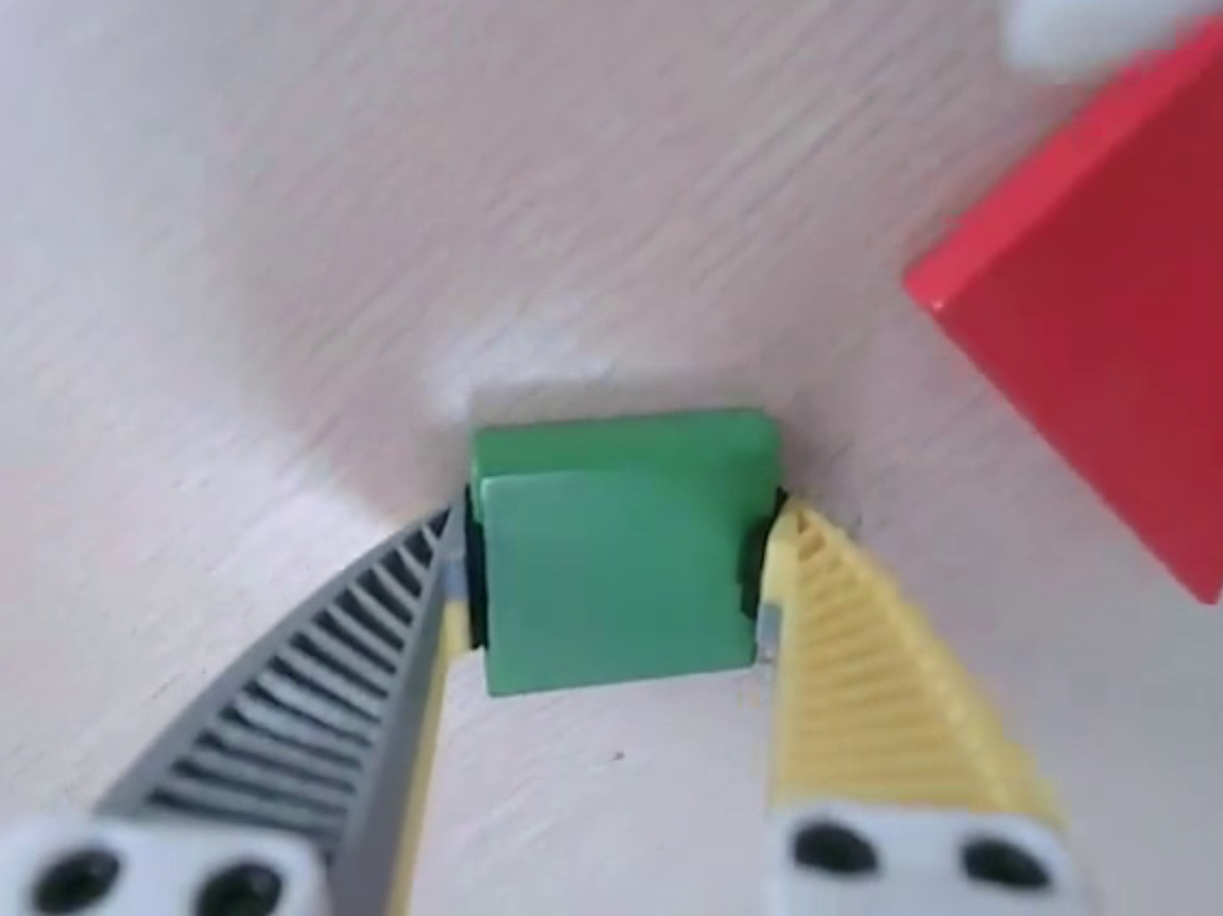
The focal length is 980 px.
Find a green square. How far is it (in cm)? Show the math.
Location: (620, 559)
Endpoints: (616, 419), (637, 680)
Size in the image = sqrt((637 - 616)**2 + (680 - 419)**2) = 262 px
Actual size ~ 3.7 cm
Depth = focal length * actual size / size in the image = 980 * 3.7 / 262 = 13.8 cm
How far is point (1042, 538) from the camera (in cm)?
15.3
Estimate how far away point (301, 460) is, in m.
0.130
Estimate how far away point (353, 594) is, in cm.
10.4
